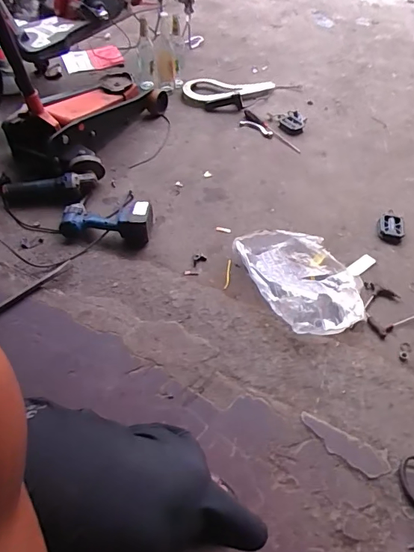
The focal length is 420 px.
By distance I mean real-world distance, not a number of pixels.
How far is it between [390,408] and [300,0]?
2391 millimetres

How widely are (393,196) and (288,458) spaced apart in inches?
35.28

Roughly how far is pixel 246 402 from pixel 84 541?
547 millimetres

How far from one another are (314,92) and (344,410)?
1.367m

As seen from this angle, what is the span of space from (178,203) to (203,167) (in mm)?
192

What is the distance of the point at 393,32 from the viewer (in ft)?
7.014

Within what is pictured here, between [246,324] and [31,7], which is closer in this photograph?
[246,324]

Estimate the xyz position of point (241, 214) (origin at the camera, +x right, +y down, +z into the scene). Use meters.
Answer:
(0.099, -0.179, 1.226)

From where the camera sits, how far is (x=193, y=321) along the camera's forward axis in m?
0.960

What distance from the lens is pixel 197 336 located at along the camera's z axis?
3.052 feet

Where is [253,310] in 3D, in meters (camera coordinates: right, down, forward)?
(0.110, 0.082, 1.000)

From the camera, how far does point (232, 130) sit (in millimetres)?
1530

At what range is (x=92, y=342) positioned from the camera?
90.0 cm

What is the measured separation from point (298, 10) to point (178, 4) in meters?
0.814

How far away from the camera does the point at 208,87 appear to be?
67.43 inches

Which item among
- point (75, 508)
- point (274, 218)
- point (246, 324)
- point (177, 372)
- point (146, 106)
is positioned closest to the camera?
point (75, 508)

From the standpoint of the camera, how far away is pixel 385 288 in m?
1.075

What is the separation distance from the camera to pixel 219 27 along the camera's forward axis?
6.954 ft

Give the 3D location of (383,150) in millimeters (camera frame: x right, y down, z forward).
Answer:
(613, -435, 1466)

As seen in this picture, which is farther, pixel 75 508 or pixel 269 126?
pixel 269 126

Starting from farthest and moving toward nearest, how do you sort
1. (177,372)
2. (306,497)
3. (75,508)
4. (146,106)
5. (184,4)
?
(184,4)
(146,106)
(177,372)
(306,497)
(75,508)

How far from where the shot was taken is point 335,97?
1730 millimetres

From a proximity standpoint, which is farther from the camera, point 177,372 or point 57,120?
point 57,120
